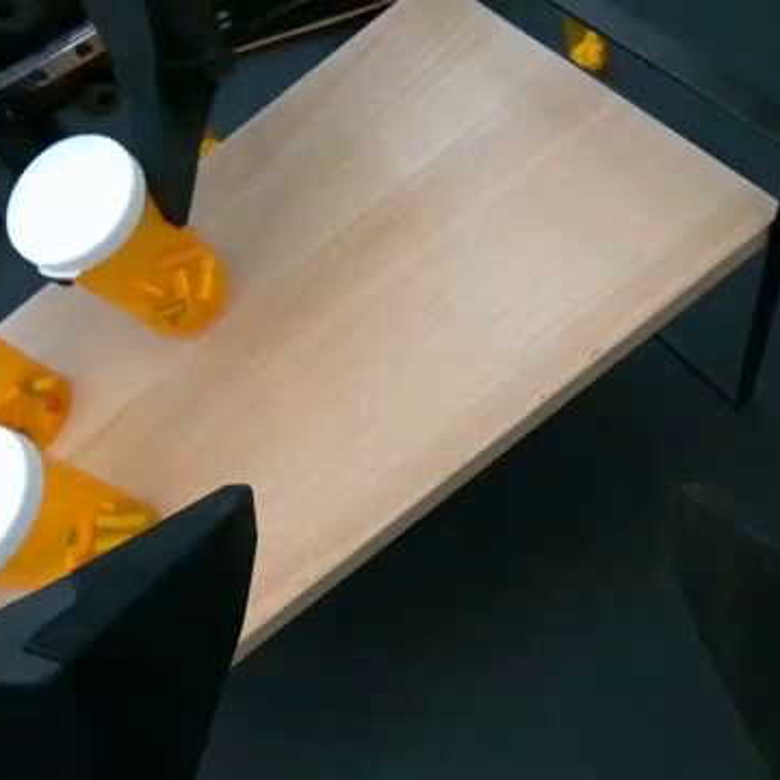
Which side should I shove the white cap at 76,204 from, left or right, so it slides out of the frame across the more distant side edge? left
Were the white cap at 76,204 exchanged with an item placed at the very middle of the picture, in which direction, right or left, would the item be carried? left
